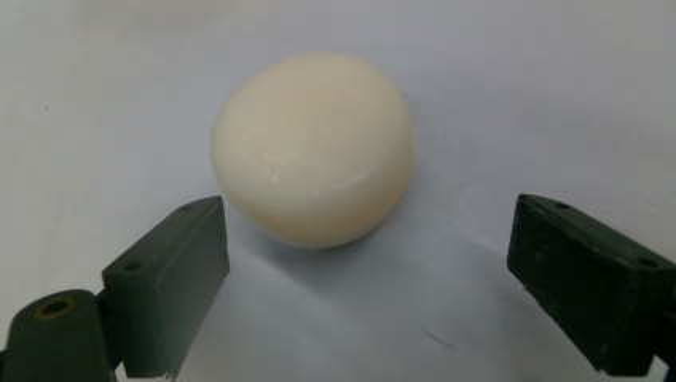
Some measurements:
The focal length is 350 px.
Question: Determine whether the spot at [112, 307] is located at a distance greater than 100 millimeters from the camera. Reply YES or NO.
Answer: NO

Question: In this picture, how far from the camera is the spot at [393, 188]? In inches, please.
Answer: about 4.1 inches

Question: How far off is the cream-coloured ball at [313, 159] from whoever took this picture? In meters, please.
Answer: about 0.101 meters

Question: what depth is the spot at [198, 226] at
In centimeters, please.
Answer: about 8.0 centimeters

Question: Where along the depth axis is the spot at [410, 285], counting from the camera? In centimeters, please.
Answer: about 11.8 centimeters

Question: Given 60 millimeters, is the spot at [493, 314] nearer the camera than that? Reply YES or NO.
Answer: NO

